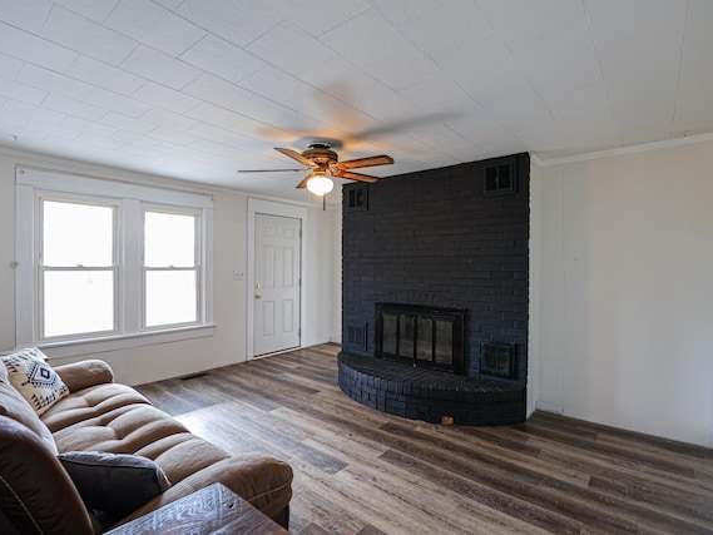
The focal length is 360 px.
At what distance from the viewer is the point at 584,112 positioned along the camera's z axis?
2463 mm

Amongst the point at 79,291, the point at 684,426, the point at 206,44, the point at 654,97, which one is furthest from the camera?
the point at 79,291

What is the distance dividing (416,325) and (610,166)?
92.4 inches

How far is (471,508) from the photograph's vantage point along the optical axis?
6.96ft

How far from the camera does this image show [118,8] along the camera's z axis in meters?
1.48

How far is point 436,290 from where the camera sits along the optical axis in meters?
3.88

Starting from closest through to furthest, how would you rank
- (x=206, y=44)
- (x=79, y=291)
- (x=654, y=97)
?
(x=206, y=44) → (x=654, y=97) → (x=79, y=291)

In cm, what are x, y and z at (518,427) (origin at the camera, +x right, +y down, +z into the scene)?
(142, 141, 318)

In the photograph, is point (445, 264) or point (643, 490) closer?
point (643, 490)

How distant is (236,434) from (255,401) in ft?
2.34

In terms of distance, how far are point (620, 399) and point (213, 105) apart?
403 cm

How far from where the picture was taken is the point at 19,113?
2.50 metres

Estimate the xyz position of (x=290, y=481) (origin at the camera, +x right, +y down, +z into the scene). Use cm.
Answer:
(-28, 92, 154)

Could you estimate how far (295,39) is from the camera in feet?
5.50

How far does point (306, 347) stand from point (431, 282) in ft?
9.76

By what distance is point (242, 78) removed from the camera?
2.03m

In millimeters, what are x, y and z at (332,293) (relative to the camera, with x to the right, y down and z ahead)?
(-432, 477, 6535)

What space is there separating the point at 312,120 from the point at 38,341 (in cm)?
342

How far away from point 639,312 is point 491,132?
2.02 m

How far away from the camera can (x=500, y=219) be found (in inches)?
137

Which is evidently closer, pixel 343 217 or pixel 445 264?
pixel 445 264

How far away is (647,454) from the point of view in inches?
109

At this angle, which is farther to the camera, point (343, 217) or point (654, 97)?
point (343, 217)
